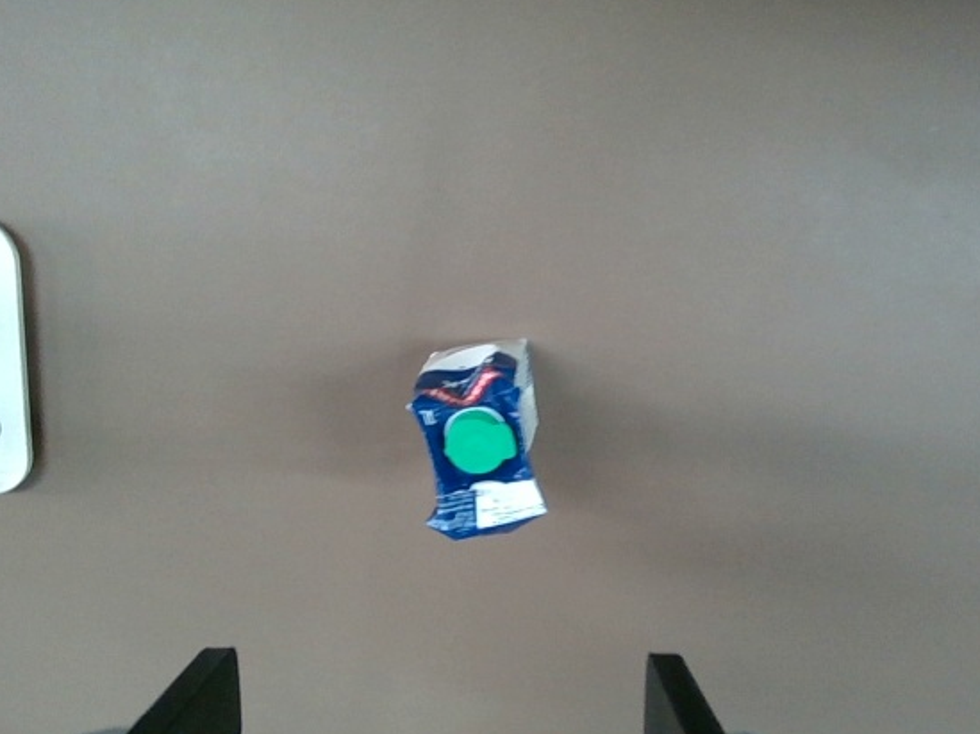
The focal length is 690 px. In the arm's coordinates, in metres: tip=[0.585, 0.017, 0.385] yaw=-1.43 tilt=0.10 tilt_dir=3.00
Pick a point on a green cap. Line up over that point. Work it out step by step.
Green cap: at (477, 434)
Going straight down, the gripper lands at: (480, 456)
Error right in the image ~ -0.001 m
Error up in the image ~ 0.011 m
Image right, in the arm's axes = (cos(yaw), sin(yaw)) = (cos(-1.43), sin(-1.43)) = (0.140, -0.990)
Image up, in the arm's axes = (-sin(yaw), cos(yaw)) = (0.990, 0.140)
Move = error right * image right + error up * image up = -0.001 * (0.140, -0.990) + 0.011 * (0.990, 0.140) = (0.011, 0.003) m
New position = tip + move = (0.585, 0.017) + (0.011, 0.003) = (0.596, 0.020) m
Distance to move = sqrt(0.011**2 + 0.003**2) = 0.011 m
Lined up before moving (within 0.02 m)? 0.011 < 0.02, so yes
